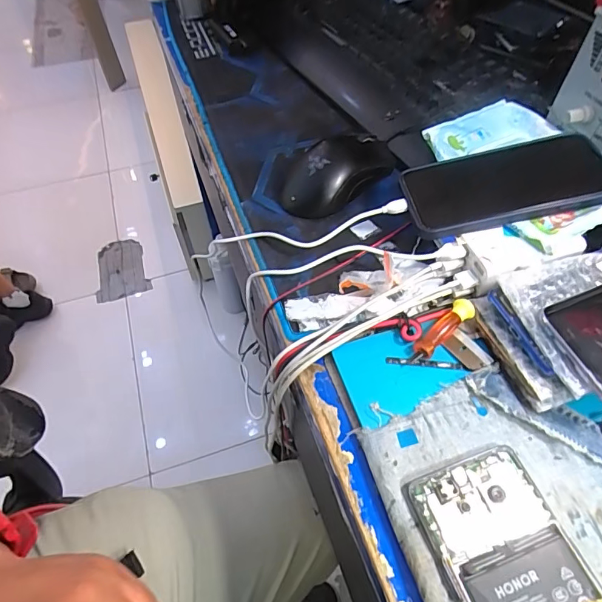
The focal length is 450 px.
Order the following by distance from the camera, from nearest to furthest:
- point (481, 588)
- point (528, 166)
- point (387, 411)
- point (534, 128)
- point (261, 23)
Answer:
point (481, 588) < point (387, 411) < point (528, 166) < point (534, 128) < point (261, 23)

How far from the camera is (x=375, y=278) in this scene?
0.373m

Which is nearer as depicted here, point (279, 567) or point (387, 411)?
point (387, 411)

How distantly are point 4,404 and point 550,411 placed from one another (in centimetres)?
47.5

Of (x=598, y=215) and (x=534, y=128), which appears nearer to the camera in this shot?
(x=598, y=215)

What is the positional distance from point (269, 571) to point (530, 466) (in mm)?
323

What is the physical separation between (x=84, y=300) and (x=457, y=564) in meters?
1.418

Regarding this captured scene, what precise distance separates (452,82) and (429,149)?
12.6cm

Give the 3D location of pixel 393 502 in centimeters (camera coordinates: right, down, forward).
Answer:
(5.6, 12.1, 26.8)

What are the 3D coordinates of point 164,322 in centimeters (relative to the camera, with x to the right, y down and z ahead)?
(-45.4, 7.2, 148.0)

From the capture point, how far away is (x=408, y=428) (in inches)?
11.57

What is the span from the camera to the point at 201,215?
1.205 meters

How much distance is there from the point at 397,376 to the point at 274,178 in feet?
0.806

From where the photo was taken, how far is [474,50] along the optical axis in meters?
0.541

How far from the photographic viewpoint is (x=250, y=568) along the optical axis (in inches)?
18.52

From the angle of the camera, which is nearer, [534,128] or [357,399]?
[357,399]

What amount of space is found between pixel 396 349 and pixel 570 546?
6.03 inches

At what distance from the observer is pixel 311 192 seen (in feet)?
1.400

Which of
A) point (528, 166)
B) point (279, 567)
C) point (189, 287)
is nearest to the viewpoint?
point (528, 166)

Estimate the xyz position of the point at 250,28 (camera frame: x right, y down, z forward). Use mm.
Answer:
(-76, -412, 674)

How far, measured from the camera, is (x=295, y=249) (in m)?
0.393

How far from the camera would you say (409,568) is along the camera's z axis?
0.254 m

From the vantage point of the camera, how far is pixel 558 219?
349 mm
